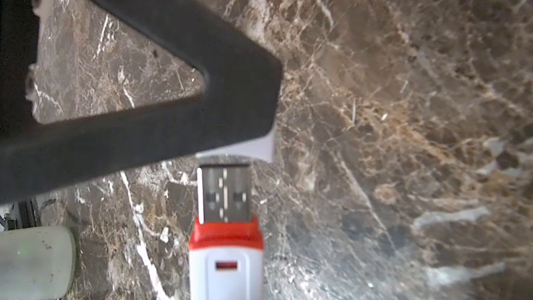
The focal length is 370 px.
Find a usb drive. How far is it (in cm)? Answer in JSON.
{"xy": [226, 245], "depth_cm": 8.4}
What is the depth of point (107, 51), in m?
0.356
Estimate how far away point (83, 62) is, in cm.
40.1
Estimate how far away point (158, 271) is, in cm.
24.5
